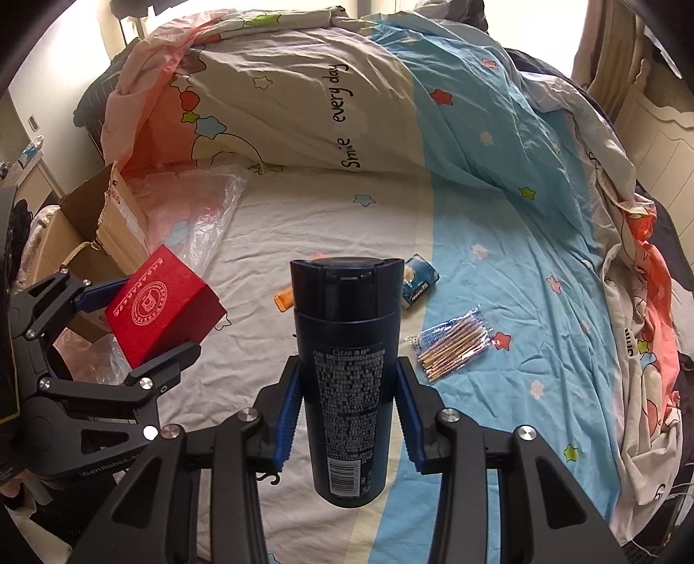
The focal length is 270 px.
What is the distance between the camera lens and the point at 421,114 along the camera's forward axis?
32.4 centimetres

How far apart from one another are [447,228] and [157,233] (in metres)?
0.508

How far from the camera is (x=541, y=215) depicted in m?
0.385

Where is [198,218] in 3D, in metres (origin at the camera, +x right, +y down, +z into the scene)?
(-0.256, -0.135, 0.390)

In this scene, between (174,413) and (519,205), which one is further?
(519,205)

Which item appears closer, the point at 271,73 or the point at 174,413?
the point at 174,413

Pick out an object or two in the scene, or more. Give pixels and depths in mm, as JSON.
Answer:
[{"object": "dark blue bottle", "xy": [345, 382], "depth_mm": 93}]

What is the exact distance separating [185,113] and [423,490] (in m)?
0.704

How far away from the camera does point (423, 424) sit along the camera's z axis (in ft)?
0.239

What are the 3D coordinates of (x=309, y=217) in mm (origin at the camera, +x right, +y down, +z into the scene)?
(-59, -123, 394)

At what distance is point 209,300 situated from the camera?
5.55 inches

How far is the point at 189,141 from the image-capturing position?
40.7 cm

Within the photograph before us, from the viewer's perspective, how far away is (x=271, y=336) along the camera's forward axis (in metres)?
0.309

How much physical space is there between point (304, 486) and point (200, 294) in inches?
9.08

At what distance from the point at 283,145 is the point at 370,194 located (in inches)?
6.95

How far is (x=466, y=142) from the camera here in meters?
0.340

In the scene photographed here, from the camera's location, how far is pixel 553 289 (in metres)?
0.326

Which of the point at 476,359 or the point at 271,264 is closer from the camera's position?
the point at 476,359
